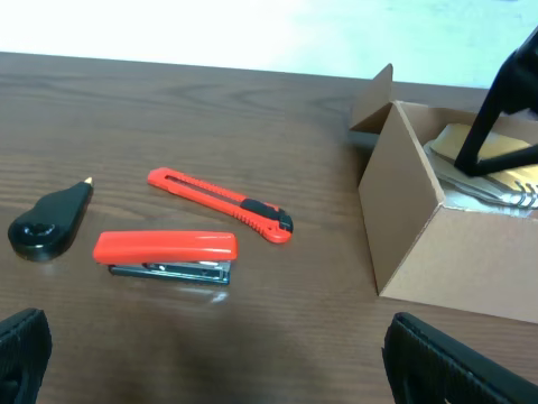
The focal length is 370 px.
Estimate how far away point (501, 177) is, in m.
0.246
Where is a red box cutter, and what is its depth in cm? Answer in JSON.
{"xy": [263, 217], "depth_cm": 32.0}
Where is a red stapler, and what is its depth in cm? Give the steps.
Pixel: (184, 256)
Edge pixels: (93, 250), (233, 259)
Span in the image = sqrt((233 - 93)^2 + (259 - 250)^2) = 140 px
Real span: about 10.0 cm
Distance from the camera = focal length * real span / span in the image = 370 * 10.0 / 140 = 26.4 cm
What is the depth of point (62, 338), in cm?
23.8
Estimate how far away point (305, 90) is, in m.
0.545
